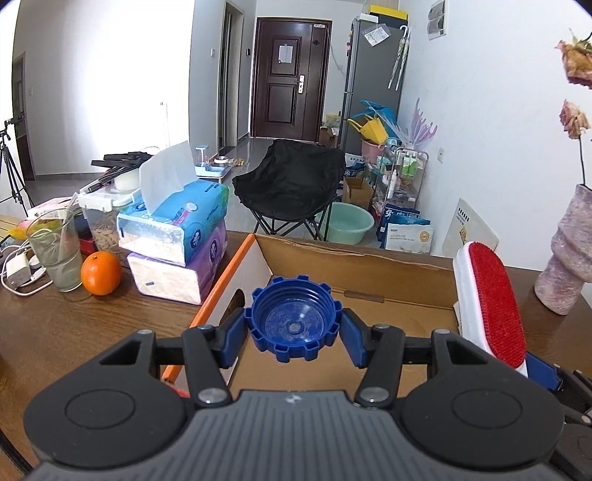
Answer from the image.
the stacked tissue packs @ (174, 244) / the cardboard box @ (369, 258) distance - 9 inches
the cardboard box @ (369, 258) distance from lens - 14 inches
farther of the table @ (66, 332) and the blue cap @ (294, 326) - the table
